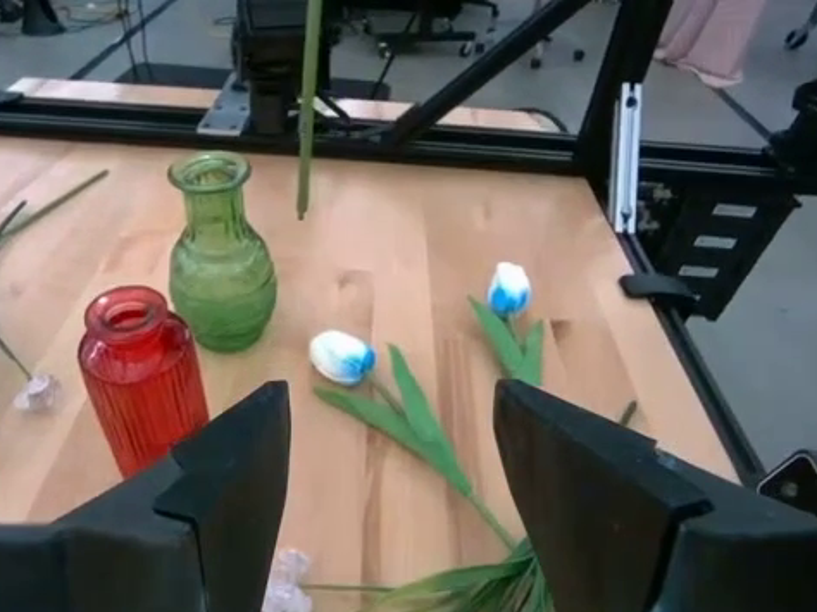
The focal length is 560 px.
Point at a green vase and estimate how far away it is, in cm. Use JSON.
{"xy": [223, 285], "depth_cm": 36.6}
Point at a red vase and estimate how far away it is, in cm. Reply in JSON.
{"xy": [138, 359], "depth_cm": 24.7}
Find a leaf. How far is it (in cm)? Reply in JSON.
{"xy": [507, 350], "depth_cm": 40.2}
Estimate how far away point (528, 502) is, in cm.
9.0
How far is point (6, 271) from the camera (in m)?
0.473
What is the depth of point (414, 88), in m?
3.111
